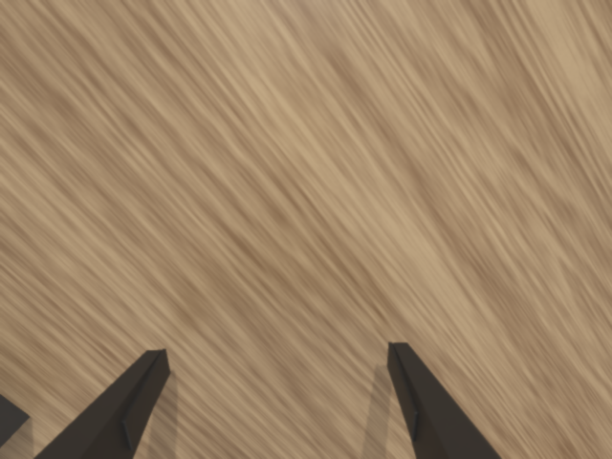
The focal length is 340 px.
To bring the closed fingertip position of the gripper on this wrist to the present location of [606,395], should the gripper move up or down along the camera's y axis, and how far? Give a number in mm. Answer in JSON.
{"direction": "down", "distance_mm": 20}

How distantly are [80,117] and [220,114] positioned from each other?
40 mm

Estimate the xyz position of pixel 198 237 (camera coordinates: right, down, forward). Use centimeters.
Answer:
(-3.4, 0.3, 10.9)

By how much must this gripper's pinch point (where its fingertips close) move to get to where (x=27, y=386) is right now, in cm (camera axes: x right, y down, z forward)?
(-9.1, 1.5, 1.2)

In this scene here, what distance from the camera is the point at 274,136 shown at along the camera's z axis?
0.333ft

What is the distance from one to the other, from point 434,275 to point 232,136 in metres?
0.078

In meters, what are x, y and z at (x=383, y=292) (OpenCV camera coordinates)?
(0.026, 0.021, 0.115)

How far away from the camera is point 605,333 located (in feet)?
0.397

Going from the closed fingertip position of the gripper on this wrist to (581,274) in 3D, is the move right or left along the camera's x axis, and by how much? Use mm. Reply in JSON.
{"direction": "right", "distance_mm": 101}

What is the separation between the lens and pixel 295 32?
0.309 ft

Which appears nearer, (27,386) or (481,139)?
(481,139)

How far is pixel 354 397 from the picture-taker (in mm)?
127

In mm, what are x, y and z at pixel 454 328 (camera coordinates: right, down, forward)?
(52, 34, 120)

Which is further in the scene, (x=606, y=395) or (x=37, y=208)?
(x=606, y=395)

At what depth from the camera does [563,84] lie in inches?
3.89

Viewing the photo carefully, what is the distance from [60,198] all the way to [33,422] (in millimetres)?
88

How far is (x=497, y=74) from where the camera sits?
9.8 centimetres

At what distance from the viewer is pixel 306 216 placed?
108 millimetres

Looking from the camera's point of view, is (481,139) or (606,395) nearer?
(481,139)

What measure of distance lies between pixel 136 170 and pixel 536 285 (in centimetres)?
13.4

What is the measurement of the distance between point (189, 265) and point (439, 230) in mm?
81

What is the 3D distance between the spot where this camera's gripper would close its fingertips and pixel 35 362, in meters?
0.087

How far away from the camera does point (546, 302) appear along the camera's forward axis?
11.7cm

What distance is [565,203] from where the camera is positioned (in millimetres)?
108
